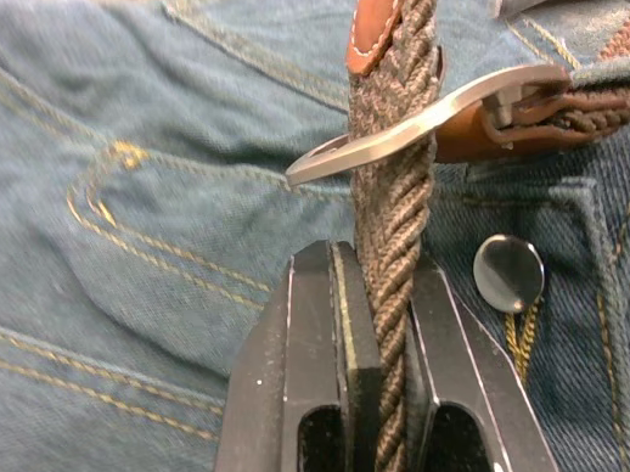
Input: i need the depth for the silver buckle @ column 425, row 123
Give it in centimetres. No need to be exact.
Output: About 7 cm
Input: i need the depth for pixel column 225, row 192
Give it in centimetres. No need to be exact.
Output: About 16 cm
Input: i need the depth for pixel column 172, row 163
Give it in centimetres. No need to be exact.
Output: About 18 cm
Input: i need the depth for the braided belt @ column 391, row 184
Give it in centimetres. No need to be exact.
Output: About 7 cm
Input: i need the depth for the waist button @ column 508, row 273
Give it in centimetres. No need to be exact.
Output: About 9 cm
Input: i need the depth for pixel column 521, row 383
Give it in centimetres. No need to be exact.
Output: About 6 cm
